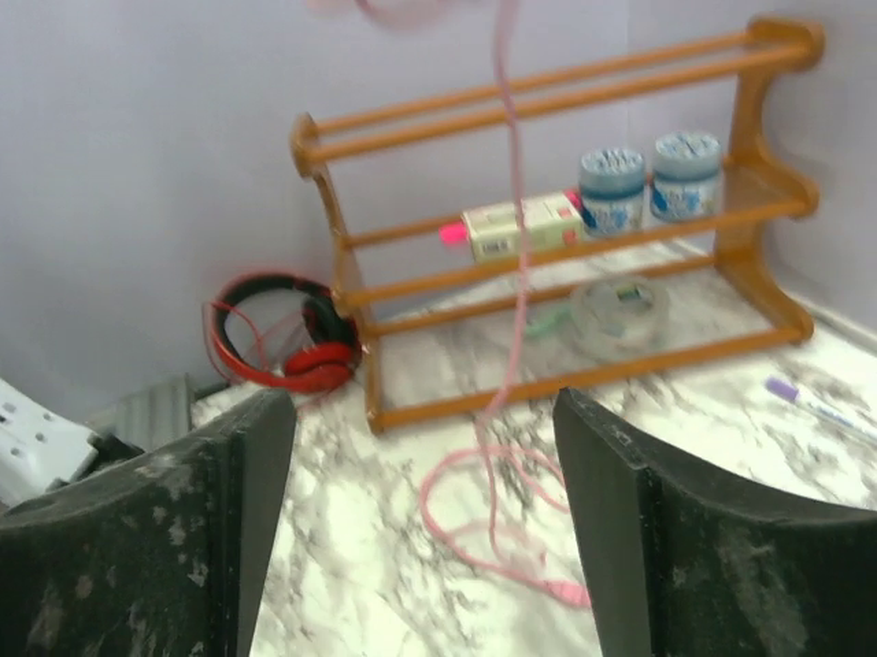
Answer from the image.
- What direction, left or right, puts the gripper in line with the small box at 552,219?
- Right.
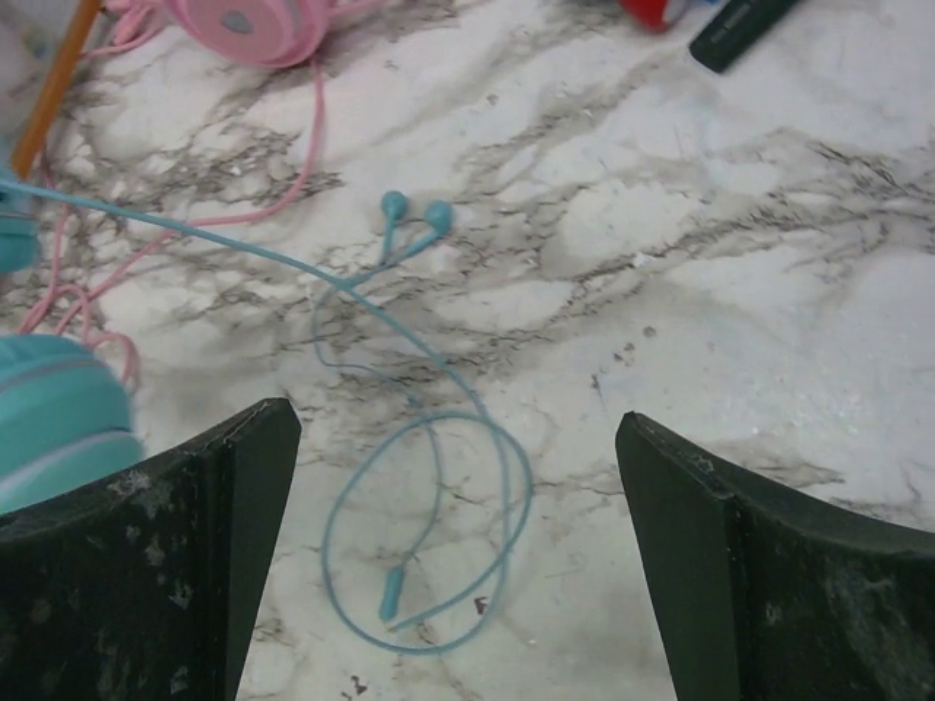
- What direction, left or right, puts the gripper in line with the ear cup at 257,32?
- Left.
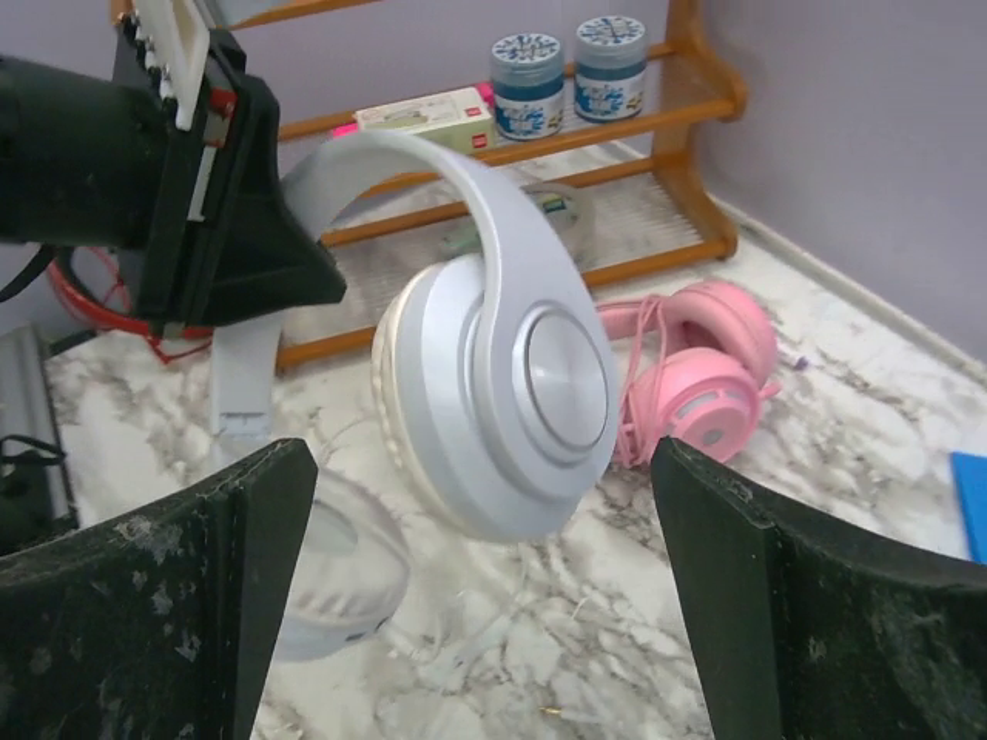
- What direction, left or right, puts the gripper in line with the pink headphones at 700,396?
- Right.
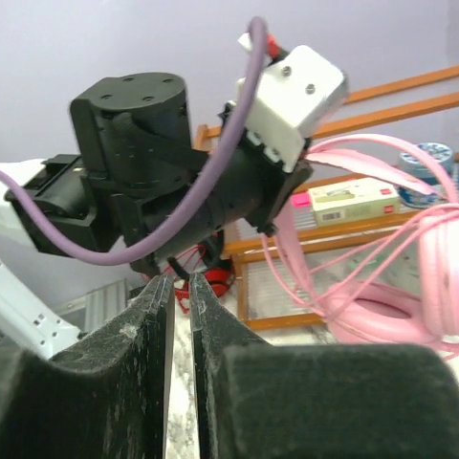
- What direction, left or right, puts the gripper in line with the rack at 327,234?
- Right.
